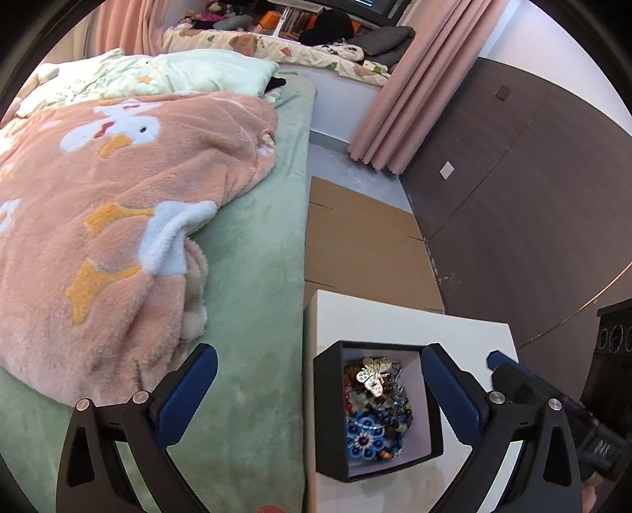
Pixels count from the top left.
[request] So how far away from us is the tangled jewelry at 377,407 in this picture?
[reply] 0.196 m.
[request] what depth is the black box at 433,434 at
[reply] 0.173 m.
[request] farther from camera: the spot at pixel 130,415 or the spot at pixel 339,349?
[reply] The spot at pixel 339,349.
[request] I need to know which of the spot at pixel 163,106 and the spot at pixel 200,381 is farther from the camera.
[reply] The spot at pixel 163,106.
